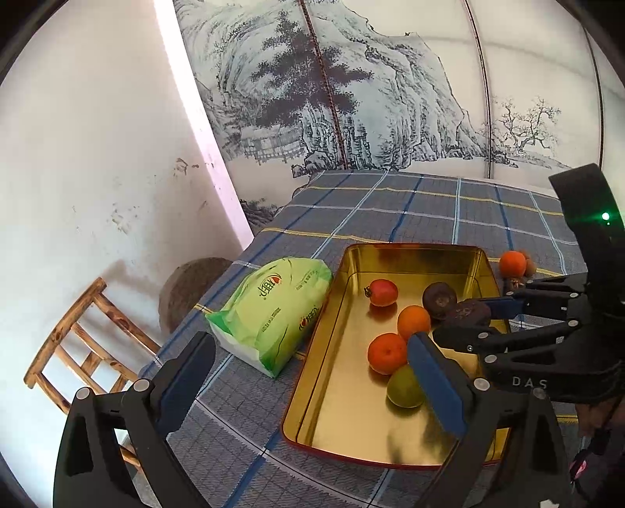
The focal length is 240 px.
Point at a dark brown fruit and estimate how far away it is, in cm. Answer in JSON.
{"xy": [469, 313], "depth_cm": 15.1}
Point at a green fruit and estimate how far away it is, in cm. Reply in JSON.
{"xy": [404, 392], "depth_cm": 16.1}
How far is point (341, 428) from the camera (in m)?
0.174
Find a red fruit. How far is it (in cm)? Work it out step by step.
Location: (383, 293)
Opposite edges: (373, 280), (390, 305)
Span in pixels = √((390 - 373)² + (305 - 280)²) = 30 px
Physical span ≈ 3.4 cm
Depth = focal length × physical span / span in pixels = 240 × 3.4 / 30 = 27.2 cm
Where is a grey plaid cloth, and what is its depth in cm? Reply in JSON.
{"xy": [229, 443], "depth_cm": 17.5}
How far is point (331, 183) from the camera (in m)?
0.633
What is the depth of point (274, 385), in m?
0.222
